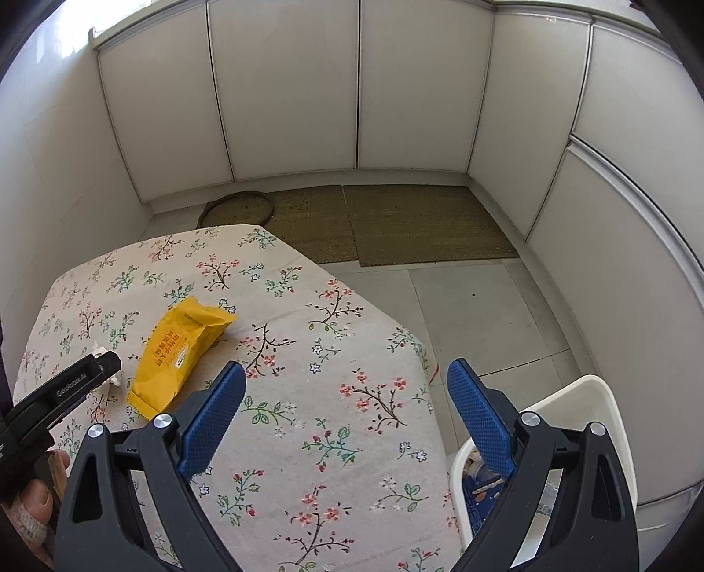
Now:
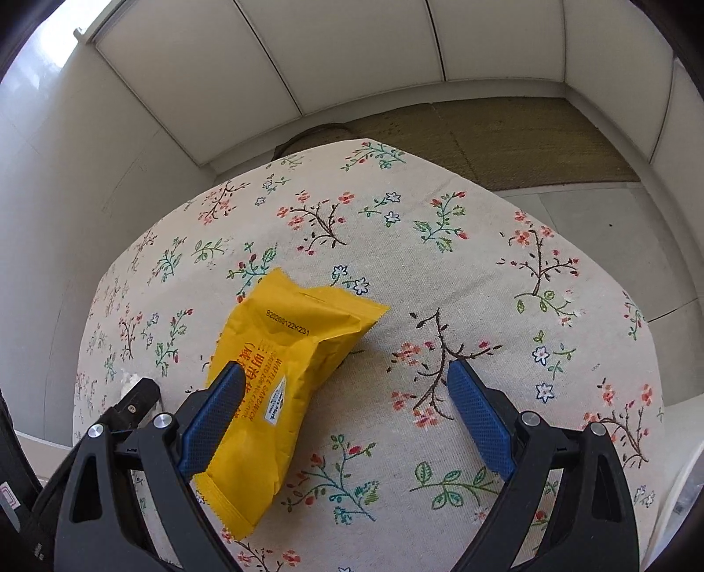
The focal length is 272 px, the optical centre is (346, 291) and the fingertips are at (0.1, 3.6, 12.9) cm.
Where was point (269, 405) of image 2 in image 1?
[178, 359]
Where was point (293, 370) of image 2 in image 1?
[192, 342]
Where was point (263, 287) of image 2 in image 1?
[183, 303]
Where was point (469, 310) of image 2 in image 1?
[280, 324]
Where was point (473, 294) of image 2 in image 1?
[285, 318]
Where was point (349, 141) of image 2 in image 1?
[247, 226]
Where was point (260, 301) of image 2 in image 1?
[181, 309]
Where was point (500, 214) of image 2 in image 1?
[319, 280]
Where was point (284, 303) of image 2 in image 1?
[193, 311]
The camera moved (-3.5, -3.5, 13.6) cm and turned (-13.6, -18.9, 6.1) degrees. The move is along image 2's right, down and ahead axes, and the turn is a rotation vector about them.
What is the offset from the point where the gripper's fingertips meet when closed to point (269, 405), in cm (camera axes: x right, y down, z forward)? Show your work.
Match in image 1: (178, 359)
Lens distortion: too large to triangulate
Depth ~ 11.4 cm
Right of the camera ~ -3.6 cm
Down from the camera ~ 5.3 cm
Offset = (right, down, depth) - fingertips = (-3.6, 5.3, 11.4) - (0.1, 3.6, 12.9) = (-3.7, 1.7, -1.5) cm
If I closed now, would that point be between the fingertips? maybe
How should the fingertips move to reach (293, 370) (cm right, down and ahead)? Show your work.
Match in image 1: (192, 342)
Lens distortion: too large to triangulate
Depth ~ 10.7 cm
Right of the camera ~ -2.2 cm
Down from the camera ~ 3.3 cm
Offset = (right, down, depth) - fingertips = (-2.2, 3.3, 10.7) - (0.1, 3.6, 12.9) = (-2.3, -0.3, -2.2) cm
If I closed now, would that point be between the fingertips? maybe
